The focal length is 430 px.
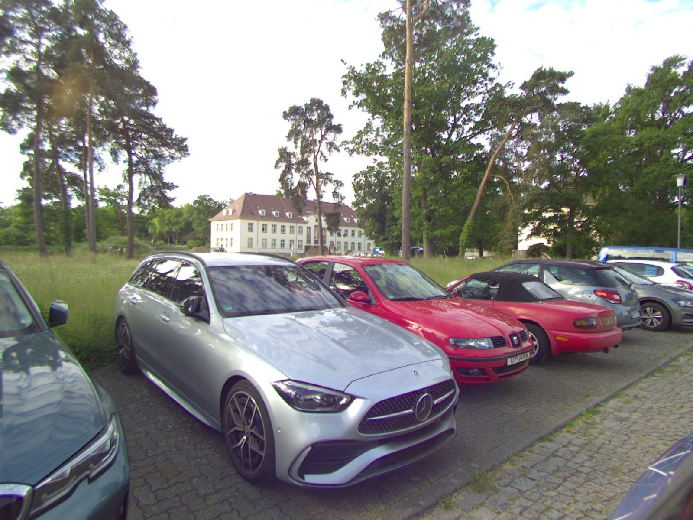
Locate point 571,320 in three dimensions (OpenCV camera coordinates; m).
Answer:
(3.01, 0.79, 6.05)

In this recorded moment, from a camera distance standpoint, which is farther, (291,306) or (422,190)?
(422,190)

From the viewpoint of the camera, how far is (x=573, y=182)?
5425 cm

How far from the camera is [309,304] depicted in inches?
159

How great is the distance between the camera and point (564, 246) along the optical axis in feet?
208

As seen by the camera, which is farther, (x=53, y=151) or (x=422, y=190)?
(x=422, y=190)

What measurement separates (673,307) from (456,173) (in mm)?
45611

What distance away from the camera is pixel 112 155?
127 feet

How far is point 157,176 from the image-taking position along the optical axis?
45.1m

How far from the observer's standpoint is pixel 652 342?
8.33 meters

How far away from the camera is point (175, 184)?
4614 centimetres

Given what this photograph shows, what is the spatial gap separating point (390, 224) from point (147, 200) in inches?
1682

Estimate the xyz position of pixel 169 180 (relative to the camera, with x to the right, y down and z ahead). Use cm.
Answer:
(-1920, -833, 4523)

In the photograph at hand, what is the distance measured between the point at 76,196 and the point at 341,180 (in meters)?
32.1

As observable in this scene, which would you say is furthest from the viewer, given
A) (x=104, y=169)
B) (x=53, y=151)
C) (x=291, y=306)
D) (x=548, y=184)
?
(x=548, y=184)

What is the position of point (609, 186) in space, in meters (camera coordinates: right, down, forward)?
(36.19, -9.75, 62.20)

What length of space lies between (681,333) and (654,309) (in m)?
0.74

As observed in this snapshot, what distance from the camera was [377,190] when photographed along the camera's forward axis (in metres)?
74.3

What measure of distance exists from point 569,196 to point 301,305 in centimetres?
5406

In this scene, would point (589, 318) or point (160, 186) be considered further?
point (160, 186)

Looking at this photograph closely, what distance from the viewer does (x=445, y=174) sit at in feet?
162

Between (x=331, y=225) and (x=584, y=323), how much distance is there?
52.1 metres

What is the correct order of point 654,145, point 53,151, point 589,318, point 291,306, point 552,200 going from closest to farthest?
point 291,306, point 589,318, point 53,151, point 552,200, point 654,145
